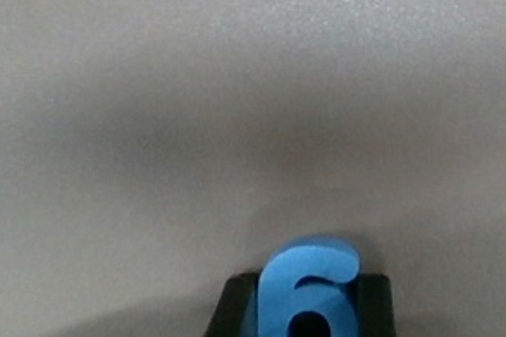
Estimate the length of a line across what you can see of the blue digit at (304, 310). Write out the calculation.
Actual size: about 2.1 cm
Opposite edges: (259, 310), (353, 312)
Size in the image = sqrt((353 - 259)^2 + (312 - 310)^2) = 94 px
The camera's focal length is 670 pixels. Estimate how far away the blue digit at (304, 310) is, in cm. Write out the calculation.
Distance = focal length * actual size / size in the image = 670 * 2.1 / 94 = 15.0 cm
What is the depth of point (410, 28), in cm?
15.1
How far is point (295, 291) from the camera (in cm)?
14.8
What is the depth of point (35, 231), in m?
0.155
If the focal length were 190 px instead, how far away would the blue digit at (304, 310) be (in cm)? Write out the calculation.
Distance = focal length * actual size / size in the image = 190 * 2.1 / 94 = 4.2 cm
